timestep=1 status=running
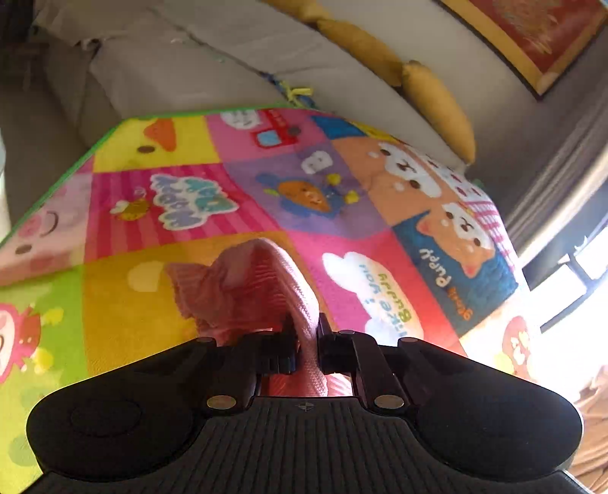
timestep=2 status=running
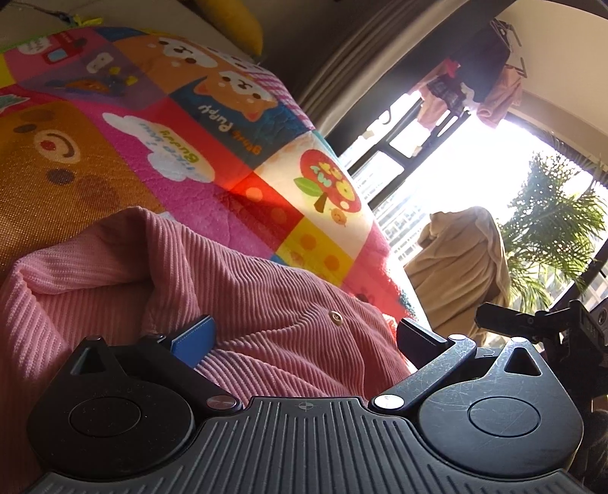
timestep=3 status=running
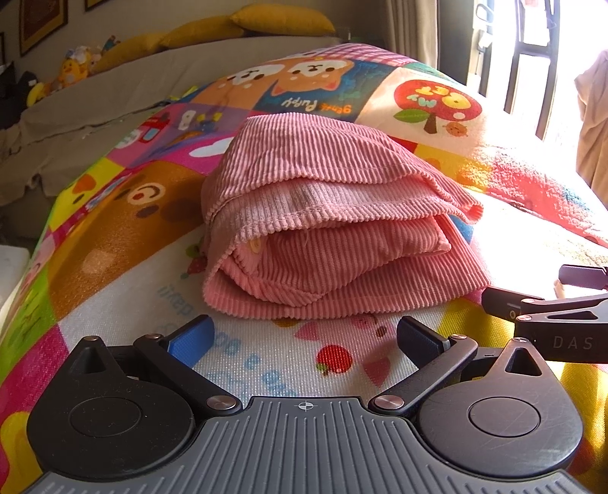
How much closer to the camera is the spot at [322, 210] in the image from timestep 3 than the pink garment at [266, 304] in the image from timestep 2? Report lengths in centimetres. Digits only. 2.9
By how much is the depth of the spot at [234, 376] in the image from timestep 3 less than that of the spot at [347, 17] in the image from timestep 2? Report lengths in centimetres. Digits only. 78.2
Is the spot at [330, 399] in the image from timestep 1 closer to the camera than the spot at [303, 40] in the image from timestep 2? yes
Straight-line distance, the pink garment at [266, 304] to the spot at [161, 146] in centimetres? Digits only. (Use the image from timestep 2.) 25.2
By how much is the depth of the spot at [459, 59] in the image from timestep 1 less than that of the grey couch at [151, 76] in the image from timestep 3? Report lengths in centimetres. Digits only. 16.6
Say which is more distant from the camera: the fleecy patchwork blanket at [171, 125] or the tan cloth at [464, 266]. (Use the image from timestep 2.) tan cloth
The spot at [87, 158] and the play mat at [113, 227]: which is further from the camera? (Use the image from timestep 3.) spot at [87, 158]
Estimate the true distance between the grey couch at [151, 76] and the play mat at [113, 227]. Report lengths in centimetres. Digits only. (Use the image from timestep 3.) 119.8
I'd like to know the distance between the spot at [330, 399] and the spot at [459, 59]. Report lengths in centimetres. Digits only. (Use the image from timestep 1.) 128.2
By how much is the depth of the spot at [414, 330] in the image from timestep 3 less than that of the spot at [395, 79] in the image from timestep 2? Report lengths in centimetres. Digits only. 88.2
